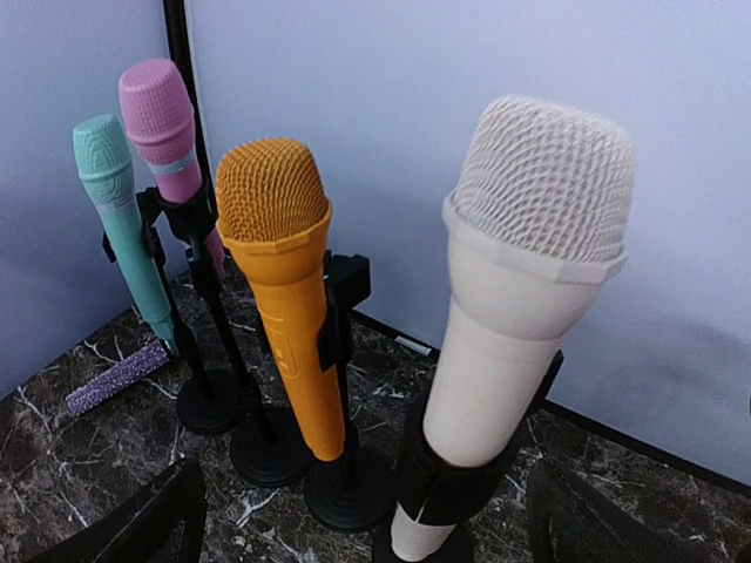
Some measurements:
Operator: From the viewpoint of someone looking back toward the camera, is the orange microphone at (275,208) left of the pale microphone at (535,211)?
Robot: No.
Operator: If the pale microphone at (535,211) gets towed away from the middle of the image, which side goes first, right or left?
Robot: Right.
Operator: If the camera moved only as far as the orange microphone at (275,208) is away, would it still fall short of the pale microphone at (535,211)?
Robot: No.
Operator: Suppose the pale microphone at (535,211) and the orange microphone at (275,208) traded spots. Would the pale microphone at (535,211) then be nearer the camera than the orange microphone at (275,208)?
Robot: No.
